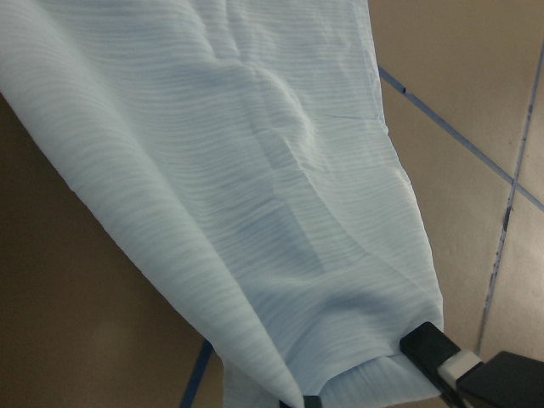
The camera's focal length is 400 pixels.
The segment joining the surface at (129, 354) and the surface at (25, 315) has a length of 7.0 centimetres.
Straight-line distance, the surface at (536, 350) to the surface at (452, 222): 26.2 centimetres.
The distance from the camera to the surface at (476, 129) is 50.6 centimetres.
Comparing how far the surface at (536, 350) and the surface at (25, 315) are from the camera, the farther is the surface at (536, 350).
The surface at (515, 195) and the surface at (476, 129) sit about 12.3 centimetres from each other.
